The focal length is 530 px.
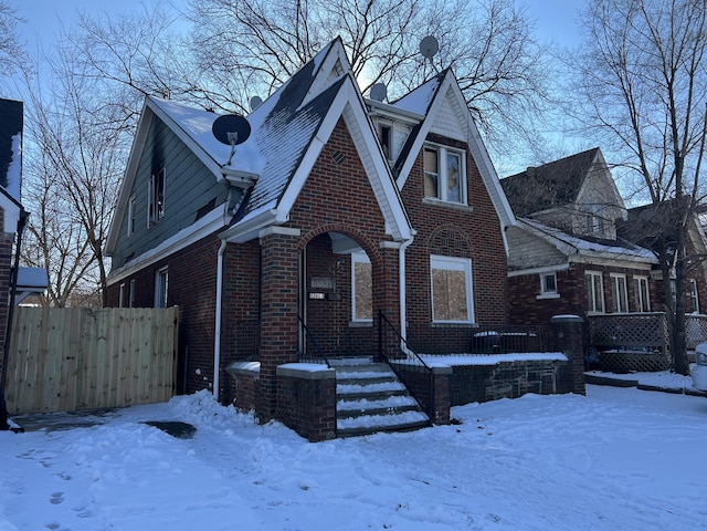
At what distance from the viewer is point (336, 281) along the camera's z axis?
11.8m

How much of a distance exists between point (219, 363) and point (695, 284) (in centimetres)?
2334

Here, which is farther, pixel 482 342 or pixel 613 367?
pixel 613 367

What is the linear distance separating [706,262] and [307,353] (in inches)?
910

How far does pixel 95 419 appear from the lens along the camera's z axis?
9227mm

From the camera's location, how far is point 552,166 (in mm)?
20641

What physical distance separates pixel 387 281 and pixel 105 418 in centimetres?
550

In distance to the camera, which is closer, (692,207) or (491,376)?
(491,376)

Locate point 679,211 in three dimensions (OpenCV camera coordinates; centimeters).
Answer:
(975, -160, 1594)

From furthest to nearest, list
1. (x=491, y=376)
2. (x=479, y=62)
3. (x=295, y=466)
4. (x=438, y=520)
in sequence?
(x=479, y=62), (x=491, y=376), (x=295, y=466), (x=438, y=520)

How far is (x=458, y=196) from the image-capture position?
1444cm

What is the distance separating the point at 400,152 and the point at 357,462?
921 centimetres

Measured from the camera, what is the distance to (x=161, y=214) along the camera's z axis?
14.5 meters

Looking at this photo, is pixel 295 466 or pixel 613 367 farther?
pixel 613 367

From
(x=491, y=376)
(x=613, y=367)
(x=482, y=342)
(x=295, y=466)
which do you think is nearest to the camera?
(x=295, y=466)

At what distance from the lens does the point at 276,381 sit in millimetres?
8164

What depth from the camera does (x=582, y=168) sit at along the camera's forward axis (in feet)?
65.1

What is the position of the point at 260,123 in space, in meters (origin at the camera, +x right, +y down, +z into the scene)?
(-2.24, -3.41, 12.82)

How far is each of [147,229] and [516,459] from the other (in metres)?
12.5

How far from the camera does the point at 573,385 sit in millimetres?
12219

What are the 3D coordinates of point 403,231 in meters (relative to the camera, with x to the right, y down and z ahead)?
(0.91, -0.61, 9.68)

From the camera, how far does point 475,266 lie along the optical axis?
14219 millimetres

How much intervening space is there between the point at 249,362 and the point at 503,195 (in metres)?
8.87
